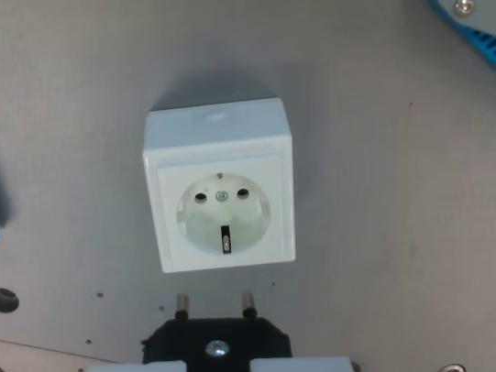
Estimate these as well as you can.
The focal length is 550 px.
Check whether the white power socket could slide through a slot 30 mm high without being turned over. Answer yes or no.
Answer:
No.
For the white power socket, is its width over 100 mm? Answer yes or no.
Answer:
No.
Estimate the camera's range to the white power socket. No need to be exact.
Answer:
227 mm.
